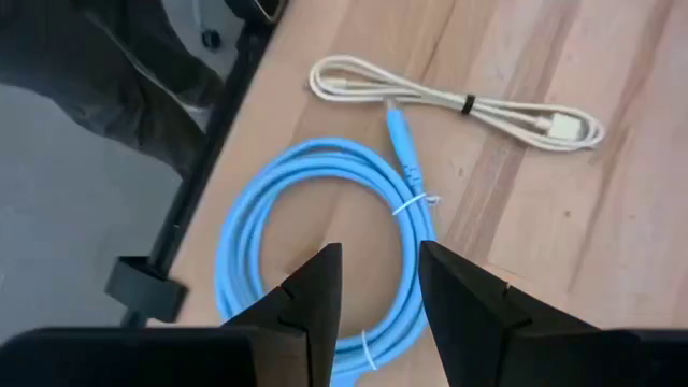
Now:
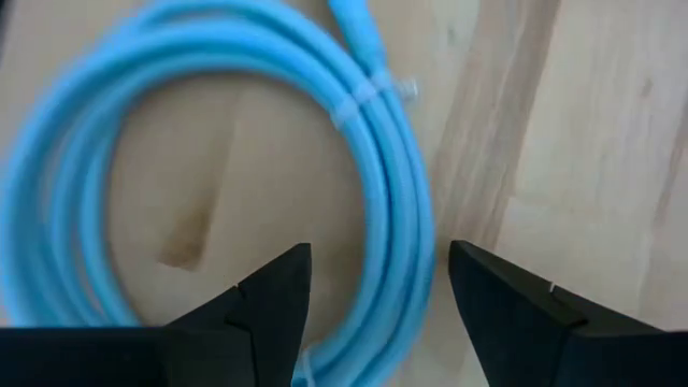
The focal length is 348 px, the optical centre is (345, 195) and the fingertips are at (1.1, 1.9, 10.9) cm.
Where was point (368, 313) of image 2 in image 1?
[396, 317]
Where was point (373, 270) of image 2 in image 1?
[403, 291]
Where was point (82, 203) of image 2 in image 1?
[255, 235]
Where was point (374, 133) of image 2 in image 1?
[411, 220]
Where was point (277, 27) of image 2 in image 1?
[367, 161]
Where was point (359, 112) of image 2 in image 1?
[405, 208]
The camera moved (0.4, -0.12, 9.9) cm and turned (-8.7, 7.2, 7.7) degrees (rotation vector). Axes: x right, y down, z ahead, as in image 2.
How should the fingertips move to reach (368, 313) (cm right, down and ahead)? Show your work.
Same point in image 1: (396, 317)
Lens distortion: small
Without the rotation = (396, 317) rotated by (8.7, -7.2, -7.7) degrees = (362, 255)
Shift in y = 255 − 313 = -58 px
Pixels from centre = 255 − 195 = 60 px
Depth = (focal length × move down − pixels from centre × move ahead) ÷ shift = (348 × (-0.12) − 60 × 9.9) ÷ (-58) = (-41.76 − 594) ÷ (-58) = -635.76 ÷ (-58) = 11.0 cm
Right of the camera = (x − centre x) × depth ÷ focal length = (368 − 345) × 11.0 ÷ 348 = 0.7 cm
Down from the camera = (y − centre y) × depth ÷ focal length = (313 − 195) × 11.0 ÷ 348 = 3.7 cm
Offset = (right, down, depth) − fingertips = (0.7, 3.7, 11.0) − (1.1, 1.9, 10.9) = (-0.4, 1.8, 0.1) cm
Would the fingertips close on that exact spot? maybe
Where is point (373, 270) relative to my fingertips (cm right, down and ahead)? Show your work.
Same point in image 1: (403, 291)
Lens distortion: small
Without the rotation = (403, 291) rotated by (8.7, -7.2, -7.7) degrees = (366, 230)
Shift in y = 230 − 270 = -40 px
Pixels from centre = 230 − 195 = 35 px
Depth = (focal length × move down − pixels from centre × move ahead) ÷ shift = (348 × (-0.12) − 35 × 9.9) ÷ (-40) = (-41.76 − 346.5) ÷ (-40) = -388.26 ÷ (-40) = 9.7 cm
Right of the camera = (x − centre x) × depth ÷ focal length = (373 − 345) × 9.7 ÷ 348 = 0.8 cm
Down from the camera = (y − centre y) × depth ÷ focal length = (270 − 195) × 9.7 ÷ 348 = 2.1 cm
Offset = (right, down, depth) − fingertips = (0.8, 2.1, 9.7) − (1.1, 1.9, 10.9) = (-0.3, 0.2, -1.2) cm
Would the fingertips close on that exact spot? yes
